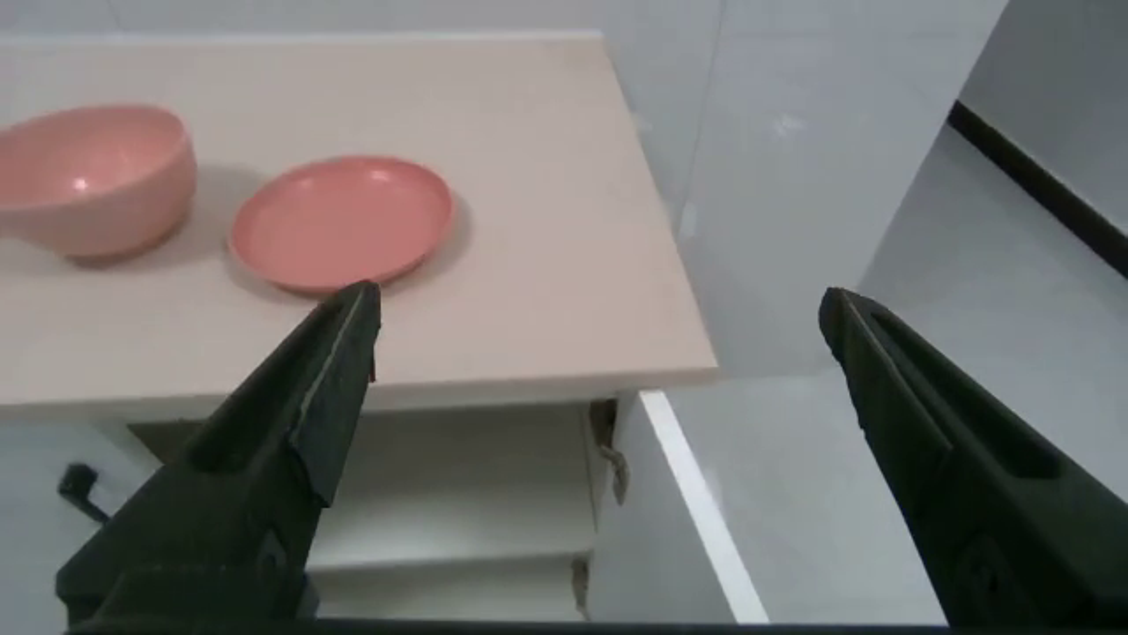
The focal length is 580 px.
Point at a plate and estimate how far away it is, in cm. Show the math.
Pixel: (341, 223)
Edge pixels: (230, 244), (453, 202)
Span in pixels = √((453 − 230)² + (244 − 202)²) = 227 px
Physical span ≈ 17.3 cm
Distance = focal length × physical span / span in pixels = 580 × 17.3 / 227 = 44.2 cm
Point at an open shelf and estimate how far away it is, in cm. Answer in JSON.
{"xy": [457, 494], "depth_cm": 71.9}
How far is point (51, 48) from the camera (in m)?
0.696
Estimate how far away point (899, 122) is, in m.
0.976
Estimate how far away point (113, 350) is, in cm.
37.7
